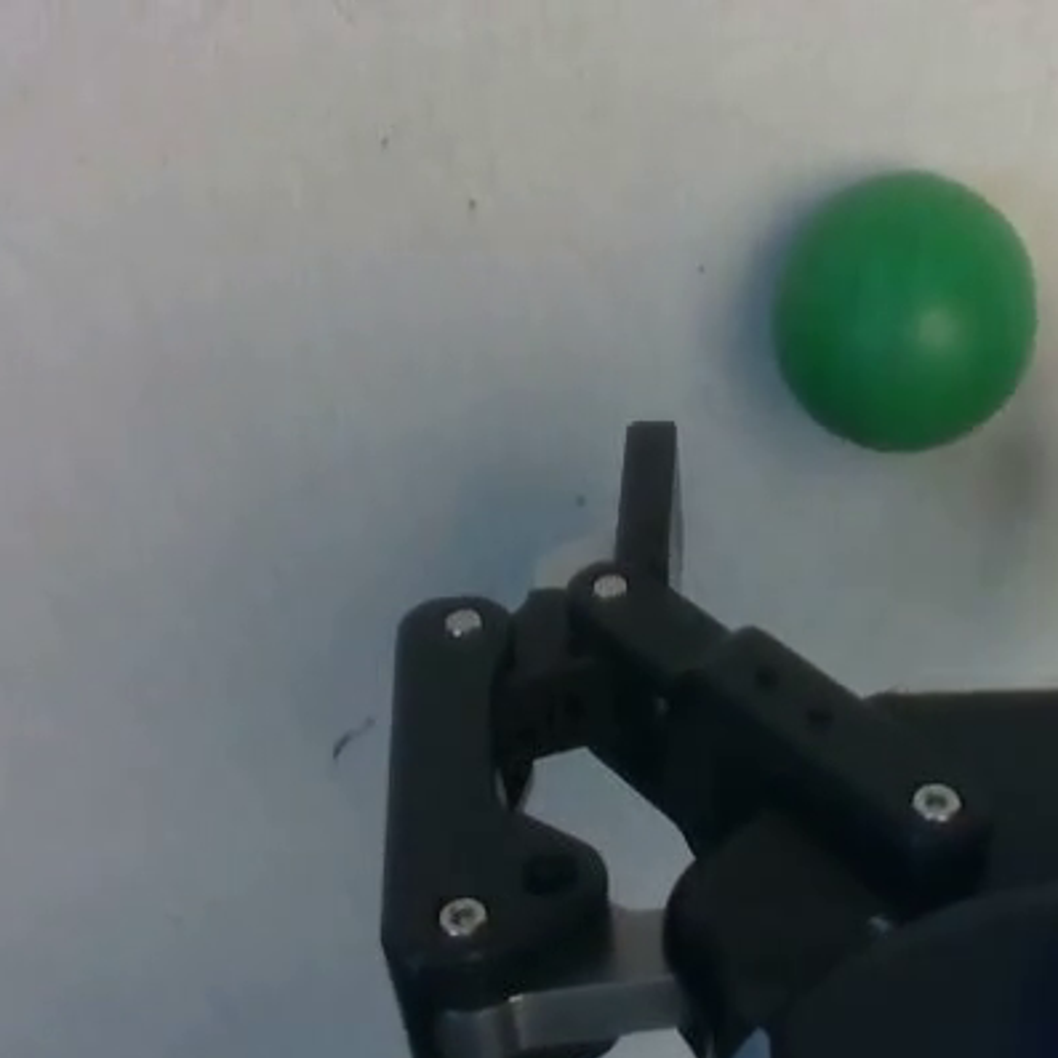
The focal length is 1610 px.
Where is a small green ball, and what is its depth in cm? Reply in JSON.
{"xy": [904, 318], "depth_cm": 24.5}
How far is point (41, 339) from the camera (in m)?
0.290
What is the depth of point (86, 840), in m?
0.366
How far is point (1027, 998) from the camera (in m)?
0.112
